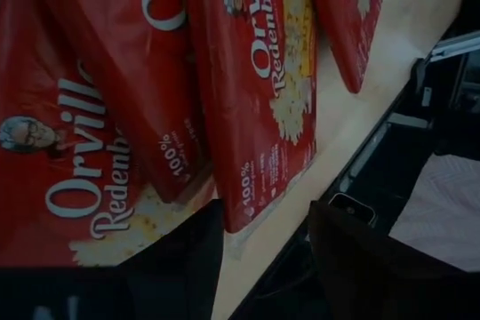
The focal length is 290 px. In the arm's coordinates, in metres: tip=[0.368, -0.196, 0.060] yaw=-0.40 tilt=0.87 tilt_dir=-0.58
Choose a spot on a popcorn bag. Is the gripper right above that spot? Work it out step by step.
Popcorn bag: at (60, 207)
Going straight down, the gripper lands at: (260, 208)
Error right in the image ≈ -0.055 m
Error up in the image ≈ 0.012 m
Image right, in the arm's axes = (cos(yaw), sin(yaw)) = (cos(-0.40), sin(-0.40)) = (0.921, -0.389)
Image up, in the arm's axes = (-sin(yaw), cos(yaw)) = (0.389, 0.921)
Move = error right * image right + error up * image up = -0.055 * (0.921, -0.389) + 0.012 * (0.389, 0.921) = (-0.046, 0.032) m
New position = tip + move = (0.368, -0.196) + (-0.046, 0.032) = (0.322, -0.164) m
Distance to move = sqrt((-0.046)^2 + 0.032^2) = 0.056 m
Lined up (within 0.02 m)? 0.056 >= 0.02, so no
